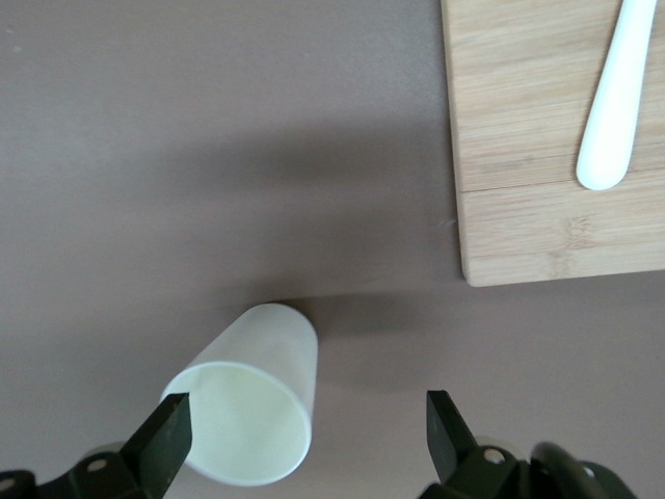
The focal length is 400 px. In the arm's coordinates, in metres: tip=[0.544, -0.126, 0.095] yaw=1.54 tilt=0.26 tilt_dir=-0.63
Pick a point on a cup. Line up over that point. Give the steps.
Cup: at (250, 384)
Spot straight below the gripper: (338, 296)
Offset right in the image ≈ -0.052 m
Offset up in the image ≈ -0.052 m
Image right, in the arm's axes = (cos(yaw), sin(yaw)) = (cos(1.54), sin(1.54)) = (0.031, 1.000)
Image up, in the arm's axes = (-sin(yaw), cos(yaw)) = (-1.000, 0.031)
Move = offset right × image right + offset up × image up = -0.052 × (0.031, 1.000) + (-0.052) × (-1.000, 0.031) = (0.050, -0.054) m
Target = tip + move = (0.544, -0.126) + (0.050, -0.054) = (0.594, -0.180) m
Length of the move = √(0.050² + (-0.054)²) = 0.074 m
Already lined up (within 0.02 m)? 0.074 ≥ 0.02, so no
